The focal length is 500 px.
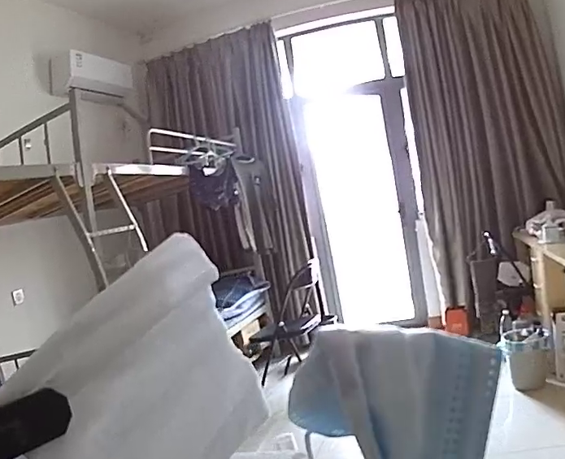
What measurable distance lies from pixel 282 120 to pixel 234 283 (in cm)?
132.3

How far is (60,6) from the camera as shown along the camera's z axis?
3.365m

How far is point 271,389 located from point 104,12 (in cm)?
330.5

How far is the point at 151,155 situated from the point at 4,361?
4.424 ft

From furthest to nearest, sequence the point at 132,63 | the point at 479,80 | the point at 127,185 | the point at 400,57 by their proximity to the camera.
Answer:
the point at 132,63 > the point at 400,57 > the point at 479,80 > the point at 127,185

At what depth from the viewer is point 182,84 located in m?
4.202

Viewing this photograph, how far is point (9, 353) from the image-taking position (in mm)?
2530

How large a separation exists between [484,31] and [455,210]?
57.77 inches

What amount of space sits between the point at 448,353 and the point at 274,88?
13.162 feet

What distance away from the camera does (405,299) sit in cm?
389.1

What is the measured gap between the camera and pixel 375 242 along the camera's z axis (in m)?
3.941

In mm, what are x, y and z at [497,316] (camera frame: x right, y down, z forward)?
(1427, 549, 3078)

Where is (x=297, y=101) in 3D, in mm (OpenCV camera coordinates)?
(89, -1062, 4054)

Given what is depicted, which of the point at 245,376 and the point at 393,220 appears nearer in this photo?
the point at 245,376

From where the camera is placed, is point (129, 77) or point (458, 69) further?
point (129, 77)

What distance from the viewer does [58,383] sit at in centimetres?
17.2

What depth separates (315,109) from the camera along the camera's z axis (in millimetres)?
4042

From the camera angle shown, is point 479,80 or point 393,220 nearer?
point 479,80

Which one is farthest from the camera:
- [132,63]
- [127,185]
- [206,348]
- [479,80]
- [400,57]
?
[132,63]

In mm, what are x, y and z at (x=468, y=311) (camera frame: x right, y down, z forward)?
(1329, 565, 3367)

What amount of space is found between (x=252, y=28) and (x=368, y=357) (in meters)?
4.269

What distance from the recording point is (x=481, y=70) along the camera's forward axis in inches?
136.46

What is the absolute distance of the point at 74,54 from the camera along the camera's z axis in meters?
3.284
